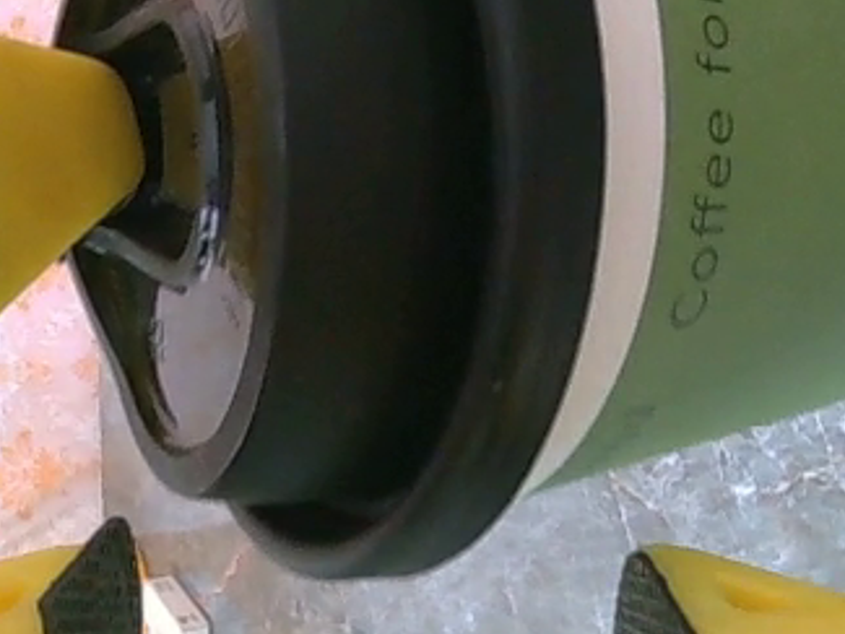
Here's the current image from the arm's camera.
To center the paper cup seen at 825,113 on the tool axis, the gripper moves four centimetres to the right and four centimetres up.
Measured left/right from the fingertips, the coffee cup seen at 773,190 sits three centimetres to the right.
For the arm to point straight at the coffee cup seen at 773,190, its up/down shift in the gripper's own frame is four centimetres up.
